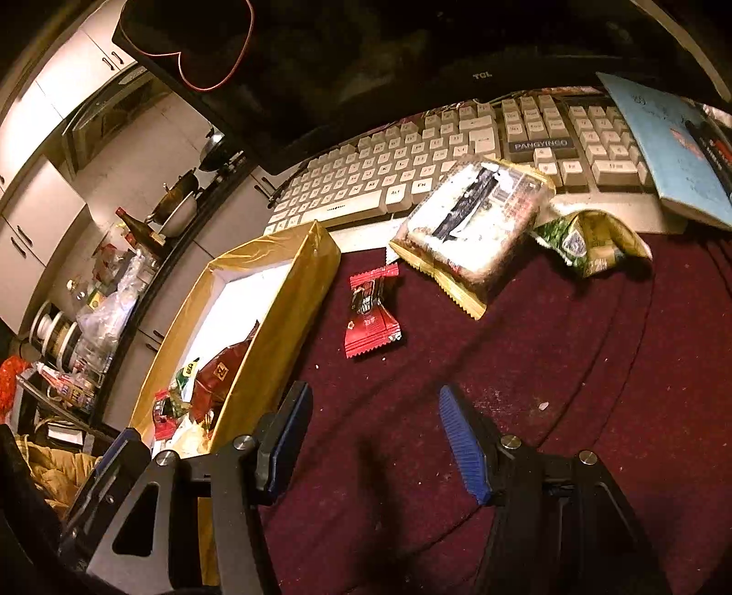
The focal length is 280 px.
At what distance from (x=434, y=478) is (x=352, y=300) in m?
0.121

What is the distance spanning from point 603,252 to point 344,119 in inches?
12.20

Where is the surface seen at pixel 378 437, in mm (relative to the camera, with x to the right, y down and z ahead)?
(3, 63, 138)

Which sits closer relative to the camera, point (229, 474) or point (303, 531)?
point (229, 474)

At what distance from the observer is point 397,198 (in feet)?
0.694

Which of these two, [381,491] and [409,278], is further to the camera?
[409,278]

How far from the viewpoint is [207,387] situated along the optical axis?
0.169 metres

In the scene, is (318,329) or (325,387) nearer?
(325,387)

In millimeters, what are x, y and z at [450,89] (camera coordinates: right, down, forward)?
(79, -231, 211)

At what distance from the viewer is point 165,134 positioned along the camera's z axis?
101.2cm

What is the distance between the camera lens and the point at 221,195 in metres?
0.926

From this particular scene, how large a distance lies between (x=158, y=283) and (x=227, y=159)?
0.773 metres

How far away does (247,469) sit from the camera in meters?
0.065

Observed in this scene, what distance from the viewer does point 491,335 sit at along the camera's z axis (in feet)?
0.449

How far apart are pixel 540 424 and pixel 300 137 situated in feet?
1.323

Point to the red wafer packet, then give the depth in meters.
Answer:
(372,311), 0.171 meters

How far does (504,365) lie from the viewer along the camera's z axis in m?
0.124

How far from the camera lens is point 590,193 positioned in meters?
0.135
